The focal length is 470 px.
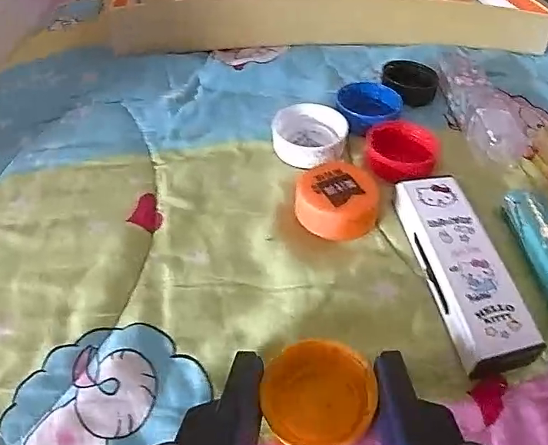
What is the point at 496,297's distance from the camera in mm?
133

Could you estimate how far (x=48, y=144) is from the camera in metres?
0.204

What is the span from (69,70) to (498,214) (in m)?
0.244

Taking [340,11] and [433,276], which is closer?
[433,276]

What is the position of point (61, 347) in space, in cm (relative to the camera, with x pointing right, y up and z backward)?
(-6.5, -3.7, -13.0)

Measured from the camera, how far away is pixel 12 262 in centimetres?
15.3

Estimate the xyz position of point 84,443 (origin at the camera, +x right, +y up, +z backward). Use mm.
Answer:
(-52, -58, -110)

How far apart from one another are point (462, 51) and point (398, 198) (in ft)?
0.548

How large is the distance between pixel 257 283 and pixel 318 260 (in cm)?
2.2

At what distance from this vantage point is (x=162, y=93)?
0.231 meters

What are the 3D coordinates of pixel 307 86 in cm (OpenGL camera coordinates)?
(1.6, 7.0, -23.7)

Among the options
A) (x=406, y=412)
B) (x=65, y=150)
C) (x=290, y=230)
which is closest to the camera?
(x=406, y=412)

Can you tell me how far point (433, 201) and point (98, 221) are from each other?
0.122 metres

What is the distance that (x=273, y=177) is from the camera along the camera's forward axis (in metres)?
0.186

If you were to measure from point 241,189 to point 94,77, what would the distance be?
0.131 meters

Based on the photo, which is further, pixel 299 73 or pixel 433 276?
pixel 299 73

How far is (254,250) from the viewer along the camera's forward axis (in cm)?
15.9

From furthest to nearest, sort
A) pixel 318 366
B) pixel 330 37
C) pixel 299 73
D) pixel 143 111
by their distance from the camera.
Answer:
1. pixel 330 37
2. pixel 299 73
3. pixel 143 111
4. pixel 318 366

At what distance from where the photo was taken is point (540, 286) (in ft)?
0.483

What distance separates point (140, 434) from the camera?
0.371ft

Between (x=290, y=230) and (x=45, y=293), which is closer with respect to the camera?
(x=45, y=293)

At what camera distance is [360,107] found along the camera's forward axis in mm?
218

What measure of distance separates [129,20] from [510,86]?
22.7 cm
